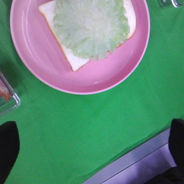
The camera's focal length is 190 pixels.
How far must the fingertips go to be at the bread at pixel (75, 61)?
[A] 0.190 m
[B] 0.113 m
[A] 0.190 m
